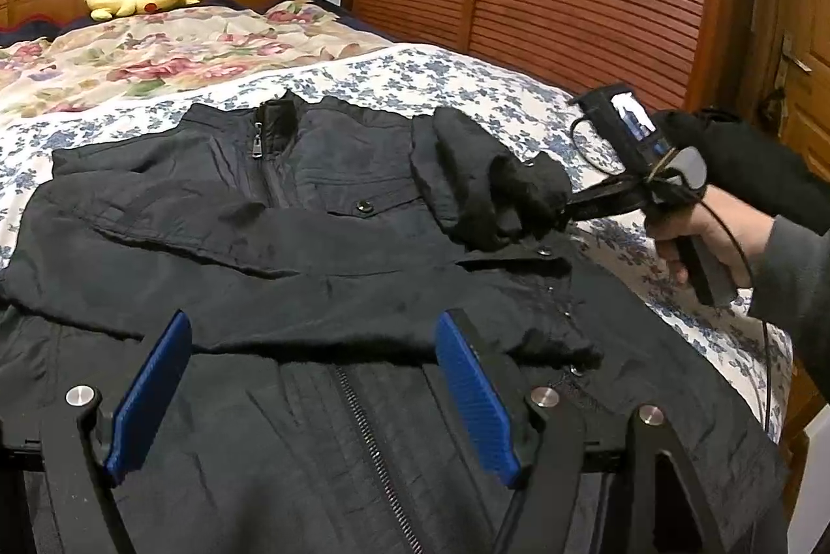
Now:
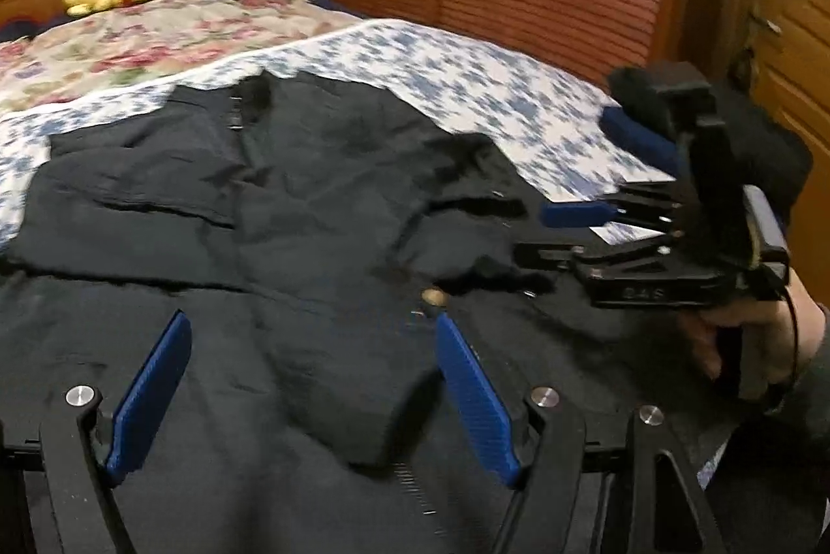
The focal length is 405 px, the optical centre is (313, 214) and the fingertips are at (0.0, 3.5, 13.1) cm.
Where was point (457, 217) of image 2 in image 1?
[497, 277]
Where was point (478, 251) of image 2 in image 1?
[523, 323]
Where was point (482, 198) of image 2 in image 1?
[526, 259]
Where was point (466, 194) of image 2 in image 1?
[509, 256]
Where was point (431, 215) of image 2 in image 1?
[470, 275]
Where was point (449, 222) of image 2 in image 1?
[488, 281]
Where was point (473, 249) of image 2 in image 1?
[517, 321]
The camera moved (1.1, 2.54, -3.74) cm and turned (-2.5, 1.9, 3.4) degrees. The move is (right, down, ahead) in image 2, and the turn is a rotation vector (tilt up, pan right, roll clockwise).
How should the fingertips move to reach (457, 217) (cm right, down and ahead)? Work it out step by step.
Same point in image 1: (497, 277)
Lens distortion: too large to triangulate
Depth ≈ 31.6 cm
Right of the camera ≈ 11.8 cm
Down from the camera ≈ 0.3 cm
From the fingertips = (right, down, depth) − fingertips = (11.8, 0.3, 31.6) − (0.0, 3.5, 13.1) = (11.8, -3.2, 18.5) cm
Would closing now pinch that exact spot? no
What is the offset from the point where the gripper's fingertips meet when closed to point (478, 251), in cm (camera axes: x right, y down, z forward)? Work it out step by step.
Same point in image 1: (523, 323)
Lens distortion: too large to triangulate
Depth ≈ 26.8 cm
Right of the camera ≈ 11.7 cm
Down from the camera ≈ 2.6 cm
From the fingertips = (right, down, depth) − fingertips = (11.7, 2.6, 26.8) − (0.0, 3.5, 13.1) = (11.7, -0.9, 13.7) cm
Would closing now pinch that exact spot? no
